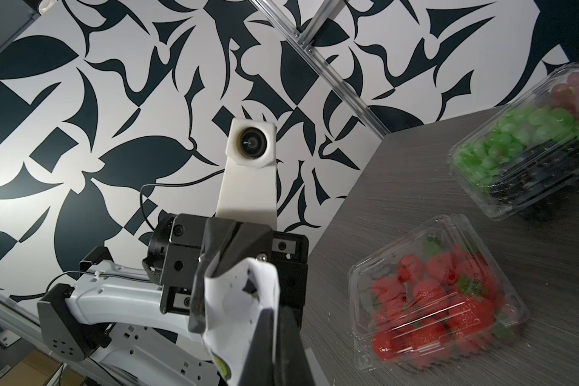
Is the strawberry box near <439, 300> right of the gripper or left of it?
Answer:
right
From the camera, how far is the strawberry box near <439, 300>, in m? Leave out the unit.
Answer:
0.311
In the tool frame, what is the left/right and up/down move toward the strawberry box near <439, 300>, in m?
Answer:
right 0.197, down 0.179
